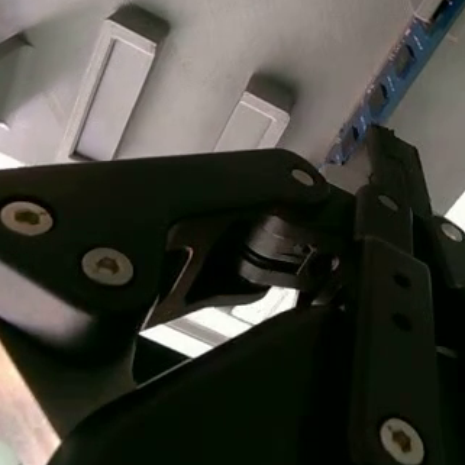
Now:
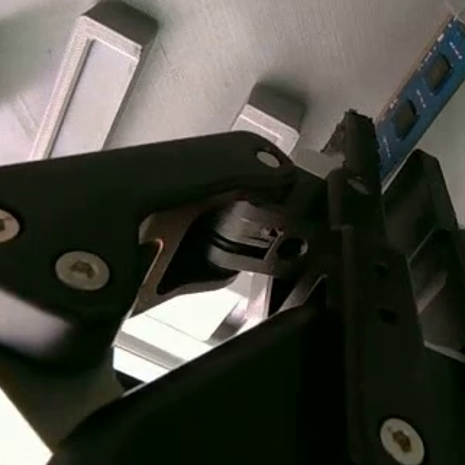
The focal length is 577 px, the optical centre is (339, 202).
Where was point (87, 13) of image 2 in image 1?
[110, 17]
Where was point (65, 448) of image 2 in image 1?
on the gripper
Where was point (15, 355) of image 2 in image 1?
on the gripper
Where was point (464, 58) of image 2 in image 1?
[424, 48]
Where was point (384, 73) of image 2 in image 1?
[362, 63]
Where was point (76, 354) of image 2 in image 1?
on the gripper
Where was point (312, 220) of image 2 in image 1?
moved
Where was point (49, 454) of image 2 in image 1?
on the gripper
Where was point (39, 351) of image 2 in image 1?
on the gripper
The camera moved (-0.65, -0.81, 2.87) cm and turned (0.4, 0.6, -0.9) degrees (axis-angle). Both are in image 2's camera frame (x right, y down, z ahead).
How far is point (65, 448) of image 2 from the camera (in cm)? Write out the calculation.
Same point in image 1: it moves with the camera, so can't triangulate
Depth ~ 5.9 cm
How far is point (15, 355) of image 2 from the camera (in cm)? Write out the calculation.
Same point in image 1: it moves with the camera, so can't triangulate
Depth ~ 7.0 cm
